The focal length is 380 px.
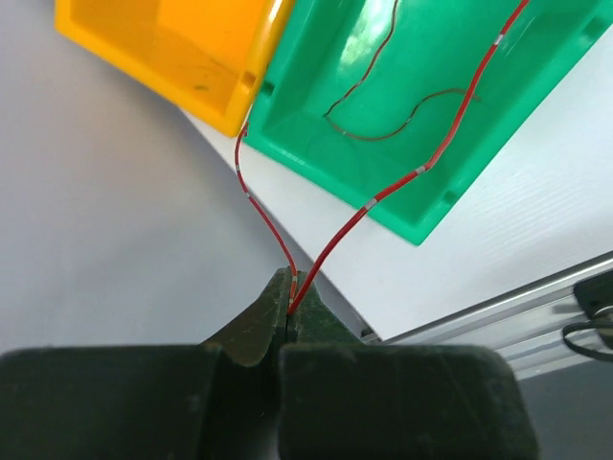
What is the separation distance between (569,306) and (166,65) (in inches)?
13.50

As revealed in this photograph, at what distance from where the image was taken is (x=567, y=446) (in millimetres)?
368

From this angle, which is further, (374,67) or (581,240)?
(581,240)

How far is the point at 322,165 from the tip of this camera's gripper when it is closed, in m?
0.085

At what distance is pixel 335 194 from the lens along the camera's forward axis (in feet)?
0.695

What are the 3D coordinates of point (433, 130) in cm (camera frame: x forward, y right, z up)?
(25.6, 8.5, 7.2)

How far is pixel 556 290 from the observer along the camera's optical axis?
296 mm

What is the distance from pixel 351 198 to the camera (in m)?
0.211

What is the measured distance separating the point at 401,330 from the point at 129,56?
1.008 ft

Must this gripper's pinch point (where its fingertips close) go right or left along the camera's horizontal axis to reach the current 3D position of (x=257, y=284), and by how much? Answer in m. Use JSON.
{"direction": "left", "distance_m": 0.036}

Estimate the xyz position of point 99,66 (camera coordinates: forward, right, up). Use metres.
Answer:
(0.275, -0.156, 0.125)

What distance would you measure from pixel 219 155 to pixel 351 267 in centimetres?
15.1

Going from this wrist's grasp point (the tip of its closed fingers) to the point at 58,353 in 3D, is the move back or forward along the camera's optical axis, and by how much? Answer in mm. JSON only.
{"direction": "back", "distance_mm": 116}

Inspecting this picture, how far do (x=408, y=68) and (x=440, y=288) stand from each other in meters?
0.181

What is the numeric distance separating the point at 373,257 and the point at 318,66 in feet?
0.525

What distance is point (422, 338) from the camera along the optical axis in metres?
0.354

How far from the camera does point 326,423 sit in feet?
0.096

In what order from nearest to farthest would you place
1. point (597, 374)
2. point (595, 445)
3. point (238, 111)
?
point (238, 111)
point (597, 374)
point (595, 445)

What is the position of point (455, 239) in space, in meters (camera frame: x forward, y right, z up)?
(0.294, 0.115, -0.003)

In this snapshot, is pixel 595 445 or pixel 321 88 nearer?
pixel 321 88

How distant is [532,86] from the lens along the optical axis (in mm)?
163

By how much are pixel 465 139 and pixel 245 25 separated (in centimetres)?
16.4

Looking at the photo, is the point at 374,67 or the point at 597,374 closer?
the point at 374,67

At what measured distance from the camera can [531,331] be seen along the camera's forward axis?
1.046 ft

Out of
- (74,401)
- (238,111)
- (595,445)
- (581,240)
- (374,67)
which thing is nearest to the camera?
(74,401)

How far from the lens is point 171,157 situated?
29.1cm

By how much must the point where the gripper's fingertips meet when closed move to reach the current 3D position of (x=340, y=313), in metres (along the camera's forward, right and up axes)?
(0.228, 0.037, -0.063)
